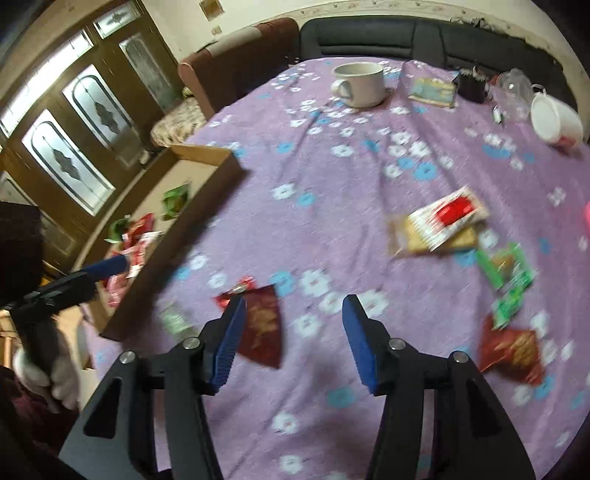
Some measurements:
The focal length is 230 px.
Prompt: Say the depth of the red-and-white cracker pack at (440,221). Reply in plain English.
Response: 15.9 cm or so.

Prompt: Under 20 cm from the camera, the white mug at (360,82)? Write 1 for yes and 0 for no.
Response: 0

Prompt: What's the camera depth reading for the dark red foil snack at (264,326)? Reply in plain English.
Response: Its depth is about 18.2 cm.

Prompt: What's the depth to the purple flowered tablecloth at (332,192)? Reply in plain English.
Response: 23.3 cm or so.

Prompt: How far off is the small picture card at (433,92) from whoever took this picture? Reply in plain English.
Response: 28.3 cm or so.

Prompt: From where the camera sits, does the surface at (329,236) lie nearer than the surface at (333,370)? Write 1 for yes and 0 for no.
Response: 0

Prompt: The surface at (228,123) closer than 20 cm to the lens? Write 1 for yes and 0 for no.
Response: 0

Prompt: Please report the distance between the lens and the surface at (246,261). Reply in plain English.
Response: I'd say 22.2 cm.

